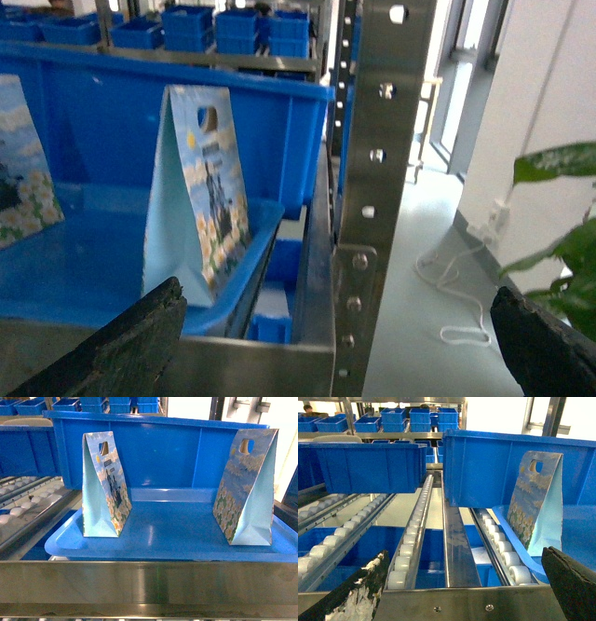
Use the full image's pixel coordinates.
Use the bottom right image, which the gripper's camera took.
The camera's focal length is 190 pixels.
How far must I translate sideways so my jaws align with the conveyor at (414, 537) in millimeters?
83 mm left

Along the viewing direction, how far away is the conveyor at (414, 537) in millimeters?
372 mm

